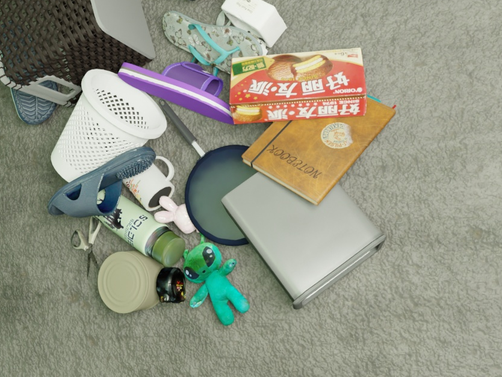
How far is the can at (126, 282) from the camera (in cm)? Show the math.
Edges: (99, 267), (162, 267)
Physical size across the line of sight ≈ 13.1 cm
Size in the image = 162 - 99 = 63 px
Focal length ≈ 550 px
Depth = focal length × physical size / size in the image = 550 × 13.1 / 63 = 114.4 cm
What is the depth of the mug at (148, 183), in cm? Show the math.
Edges: (134, 197), (174, 168)
Physical size across the line of sight ≈ 10.2 cm
Size in the image = √((174 - 134)² + (197 - 168)²) = 49 px
Depth = focal length × physical size / size in the image = 550 × 10.2 / 49 = 114.5 cm
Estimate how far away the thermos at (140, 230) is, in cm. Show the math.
Edges: (114, 211), (181, 258)
Physical size across the line of sight ≈ 17.1 cm
Size in the image = √((181 - 114)² + (258 - 211)²) = 82 px
Depth = focal length × physical size / size in the image = 550 × 17.1 / 82 = 114.7 cm
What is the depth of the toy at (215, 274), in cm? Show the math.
Edges: (201, 235), (228, 325)
Physical size across the line of sight ≈ 18.4 cm
Size in the image = √((228 - 201)² + (325 - 235)²) = 94 px
Depth = focal length × physical size / size in the image = 550 × 18.4 / 94 = 107.7 cm
